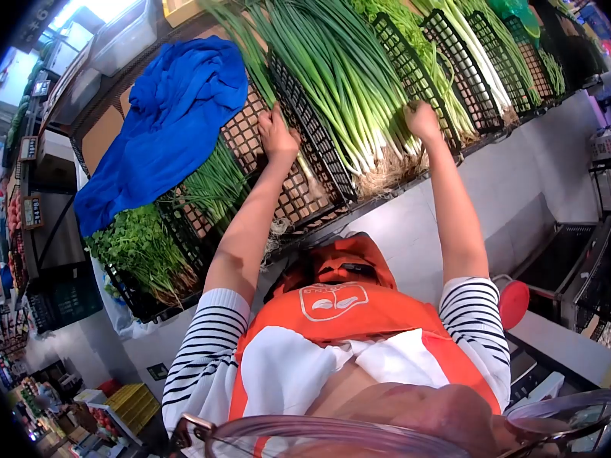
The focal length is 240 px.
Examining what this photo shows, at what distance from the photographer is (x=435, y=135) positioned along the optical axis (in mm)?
332

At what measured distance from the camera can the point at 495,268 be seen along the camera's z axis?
1.530 m

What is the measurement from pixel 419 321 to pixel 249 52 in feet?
2.022

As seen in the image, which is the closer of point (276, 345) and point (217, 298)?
point (276, 345)

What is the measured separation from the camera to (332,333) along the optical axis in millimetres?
213

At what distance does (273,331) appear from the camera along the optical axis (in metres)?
0.216

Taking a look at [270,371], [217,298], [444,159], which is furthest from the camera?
[444,159]

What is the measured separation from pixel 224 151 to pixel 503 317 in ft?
5.376

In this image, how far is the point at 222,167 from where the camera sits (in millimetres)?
480

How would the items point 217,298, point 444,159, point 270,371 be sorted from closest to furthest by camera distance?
point 270,371, point 217,298, point 444,159

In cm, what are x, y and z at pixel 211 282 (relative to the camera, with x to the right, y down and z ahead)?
(-13.9, 7.8, 31.9)

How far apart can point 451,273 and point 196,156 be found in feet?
1.722

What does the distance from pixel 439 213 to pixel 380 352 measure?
0.266 meters

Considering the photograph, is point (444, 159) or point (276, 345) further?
point (444, 159)

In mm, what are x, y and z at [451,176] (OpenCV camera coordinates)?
(234, -86, 320)

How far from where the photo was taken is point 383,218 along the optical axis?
5.439ft

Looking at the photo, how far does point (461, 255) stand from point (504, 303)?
1.297 meters

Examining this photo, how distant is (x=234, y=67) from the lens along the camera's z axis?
16.56 inches

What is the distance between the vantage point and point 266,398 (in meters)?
0.159

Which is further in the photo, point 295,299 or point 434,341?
point 295,299

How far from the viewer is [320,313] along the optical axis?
26.5 cm

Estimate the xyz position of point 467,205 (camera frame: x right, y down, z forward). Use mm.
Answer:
(254, -38, 303)

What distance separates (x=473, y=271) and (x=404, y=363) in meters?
0.207
